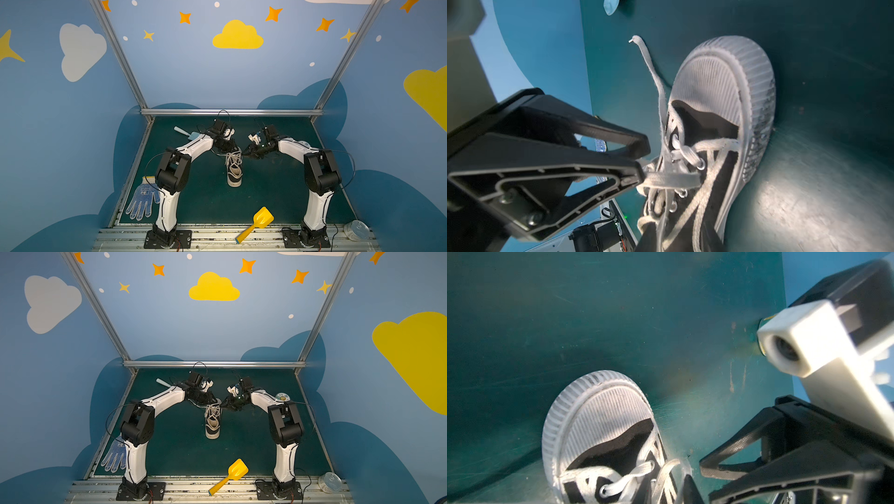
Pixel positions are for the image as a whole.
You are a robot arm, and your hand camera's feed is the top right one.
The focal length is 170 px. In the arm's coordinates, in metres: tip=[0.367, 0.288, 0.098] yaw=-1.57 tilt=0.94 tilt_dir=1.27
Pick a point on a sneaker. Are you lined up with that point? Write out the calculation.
Sneaker: at (725, 166)
Going straight down, the gripper lands at: (726, 198)
Error right in the picture ~ 0.001 m
Error up in the picture ~ 0.025 m
Picture right, in the arm's axes = (cos(yaw), sin(yaw)) = (cos(-1.57), sin(-1.57)) = (0.001, -1.000)
Picture up, in the arm's axes = (-sin(yaw), cos(yaw)) = (1.000, 0.001)
Move = error right * picture right + error up * picture up = 0.001 * (0.001, -1.000) + 0.025 * (1.000, 0.001) = (0.025, -0.001) m
New position = tip + move = (0.367, 0.288) + (0.025, -0.001) = (0.392, 0.287) m
Distance to move = sqrt(0.025**2 + (-0.001)**2) = 0.025 m
Lined up (within 0.02 m)? 0.025 >= 0.02, so no
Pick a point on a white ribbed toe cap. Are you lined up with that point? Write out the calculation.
White ribbed toe cap: at (714, 83)
Going straight down, the gripper lands at: (726, 198)
Error right in the picture ~ -0.011 m
Error up in the picture ~ 0.076 m
Picture right, in the arm's axes = (cos(yaw), sin(yaw)) = (cos(-1.57), sin(-1.57)) = (0.001, -1.000)
Picture up, in the arm's axes = (-sin(yaw), cos(yaw)) = (1.000, 0.001)
Move = error right * picture right + error up * picture up = -0.011 * (0.001, -1.000) + 0.076 * (1.000, 0.001) = (0.076, 0.011) m
New position = tip + move = (0.367, 0.288) + (0.076, 0.011) = (0.443, 0.299) m
Distance to move = sqrt(0.076**2 + 0.011**2) = 0.077 m
Lined up (within 0.02 m)? 0.077 >= 0.02, so no
